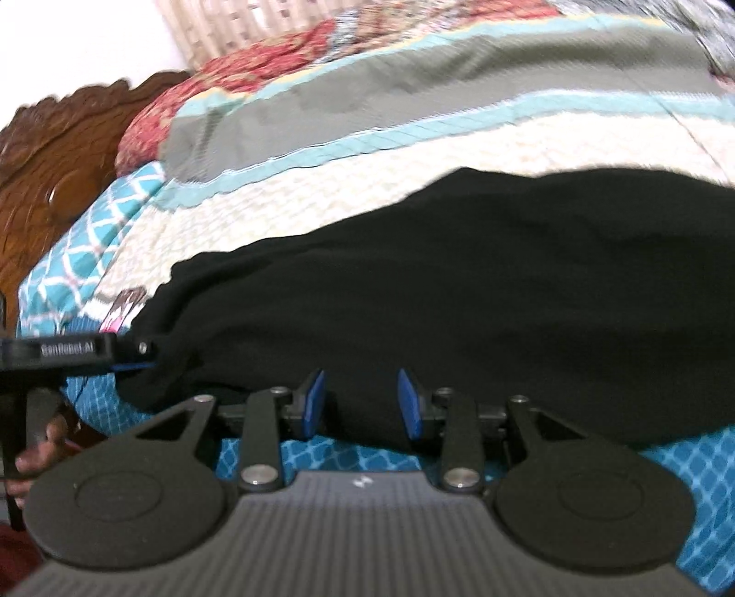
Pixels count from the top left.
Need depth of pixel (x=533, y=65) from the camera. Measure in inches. 17.5 in
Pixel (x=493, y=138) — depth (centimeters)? 36.5 cm
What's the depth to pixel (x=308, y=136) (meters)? 0.614 m
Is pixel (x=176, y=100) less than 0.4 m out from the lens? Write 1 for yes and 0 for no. 0
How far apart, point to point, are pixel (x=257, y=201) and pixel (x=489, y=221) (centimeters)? 37.0 cm
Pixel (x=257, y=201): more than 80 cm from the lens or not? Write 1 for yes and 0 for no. 0
